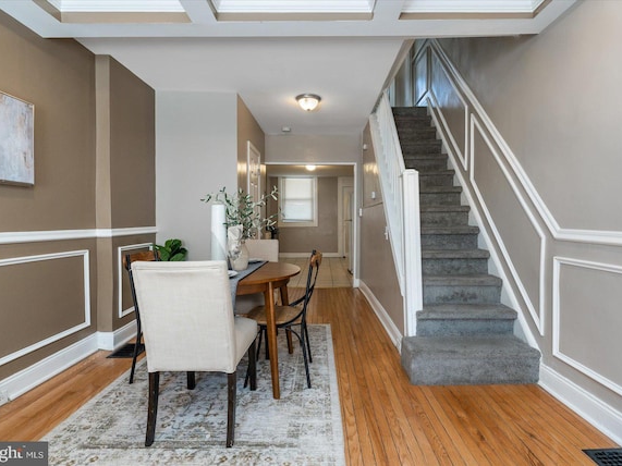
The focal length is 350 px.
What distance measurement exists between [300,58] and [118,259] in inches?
89.5

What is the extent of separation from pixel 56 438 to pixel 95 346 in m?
1.30

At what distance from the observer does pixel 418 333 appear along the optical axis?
2.57m

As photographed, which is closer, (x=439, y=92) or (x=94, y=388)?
(x=94, y=388)

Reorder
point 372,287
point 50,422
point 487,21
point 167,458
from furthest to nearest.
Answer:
point 372,287 > point 487,21 > point 50,422 > point 167,458

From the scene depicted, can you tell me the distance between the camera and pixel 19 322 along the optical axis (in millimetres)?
2193

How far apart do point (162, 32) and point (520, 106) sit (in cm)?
256

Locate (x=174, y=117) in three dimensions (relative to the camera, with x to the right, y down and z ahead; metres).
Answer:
(-1.41, -1.21, 3.66)

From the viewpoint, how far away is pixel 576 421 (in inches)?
71.9

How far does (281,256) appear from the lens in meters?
9.68

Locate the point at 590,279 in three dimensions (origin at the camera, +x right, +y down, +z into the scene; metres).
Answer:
(1.52, 0.25, 1.84)

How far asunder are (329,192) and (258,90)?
626 cm

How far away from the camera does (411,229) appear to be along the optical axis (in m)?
2.52

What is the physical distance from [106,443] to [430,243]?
2.74 m

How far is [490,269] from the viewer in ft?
9.59

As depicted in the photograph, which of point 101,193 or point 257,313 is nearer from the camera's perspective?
point 257,313

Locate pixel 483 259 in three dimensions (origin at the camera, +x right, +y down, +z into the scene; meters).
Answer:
(1.50, 0.23, 2.97)

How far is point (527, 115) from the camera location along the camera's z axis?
2403 millimetres

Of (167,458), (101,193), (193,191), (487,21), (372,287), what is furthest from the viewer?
(372,287)

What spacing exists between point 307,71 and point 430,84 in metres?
2.34

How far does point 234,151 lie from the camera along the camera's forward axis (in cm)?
369

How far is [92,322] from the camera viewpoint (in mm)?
2887

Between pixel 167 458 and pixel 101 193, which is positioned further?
pixel 101 193
